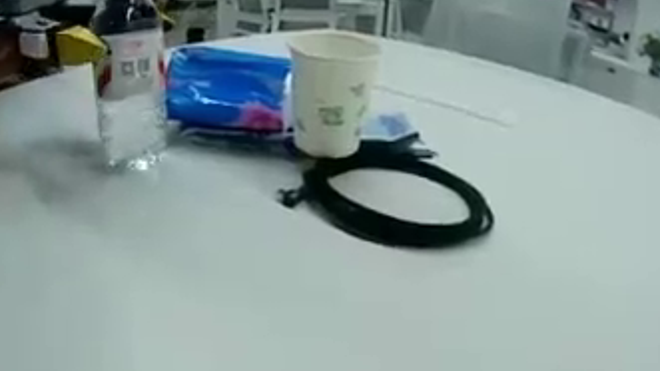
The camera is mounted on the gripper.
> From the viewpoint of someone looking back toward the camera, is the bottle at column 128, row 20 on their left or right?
Right
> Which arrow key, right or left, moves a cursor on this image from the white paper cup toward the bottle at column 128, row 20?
Left
